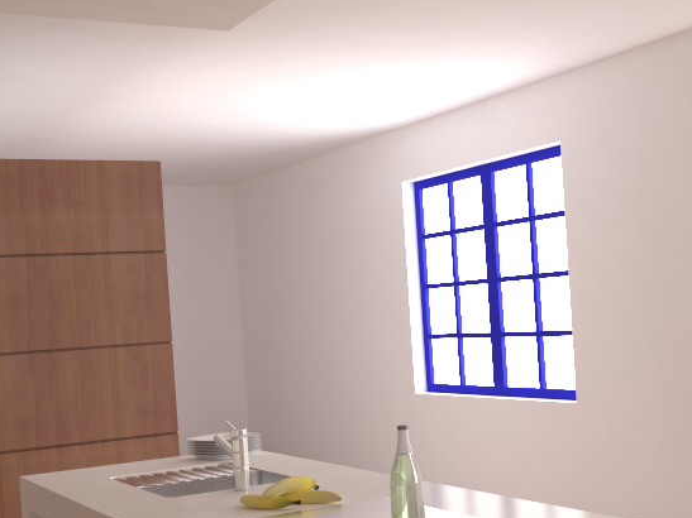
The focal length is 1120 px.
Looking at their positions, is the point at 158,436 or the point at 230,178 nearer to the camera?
the point at 158,436

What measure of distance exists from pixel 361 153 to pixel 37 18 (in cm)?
383

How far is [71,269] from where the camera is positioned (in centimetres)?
482

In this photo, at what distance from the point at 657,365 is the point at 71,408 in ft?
9.11

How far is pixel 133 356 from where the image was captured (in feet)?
16.1

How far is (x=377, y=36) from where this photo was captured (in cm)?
504

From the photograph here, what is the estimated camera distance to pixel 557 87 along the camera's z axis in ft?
20.0

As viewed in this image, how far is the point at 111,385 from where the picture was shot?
4.86 meters

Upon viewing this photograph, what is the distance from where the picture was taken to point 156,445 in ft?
16.2

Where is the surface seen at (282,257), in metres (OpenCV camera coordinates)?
(-0.52, -0.01, 9.36)

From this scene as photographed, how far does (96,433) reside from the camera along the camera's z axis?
4.81 metres

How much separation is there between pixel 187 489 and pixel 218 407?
665cm

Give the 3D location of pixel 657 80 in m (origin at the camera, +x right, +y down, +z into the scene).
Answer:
(1.51, -0.87, 5.41)

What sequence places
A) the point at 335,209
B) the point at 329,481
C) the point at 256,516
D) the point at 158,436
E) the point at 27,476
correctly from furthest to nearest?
the point at 335,209 > the point at 158,436 > the point at 27,476 > the point at 329,481 > the point at 256,516

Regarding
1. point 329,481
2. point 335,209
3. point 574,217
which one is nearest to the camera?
point 329,481

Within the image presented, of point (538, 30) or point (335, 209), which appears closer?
point (538, 30)

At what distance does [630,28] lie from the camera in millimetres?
5123

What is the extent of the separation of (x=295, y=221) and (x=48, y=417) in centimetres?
457

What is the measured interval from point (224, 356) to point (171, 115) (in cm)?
384

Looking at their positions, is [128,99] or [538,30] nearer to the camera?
[538,30]

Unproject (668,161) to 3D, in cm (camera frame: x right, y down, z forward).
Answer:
(155, -47, 535)

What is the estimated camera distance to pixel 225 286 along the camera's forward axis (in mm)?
10167

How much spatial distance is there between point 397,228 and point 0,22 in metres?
3.64
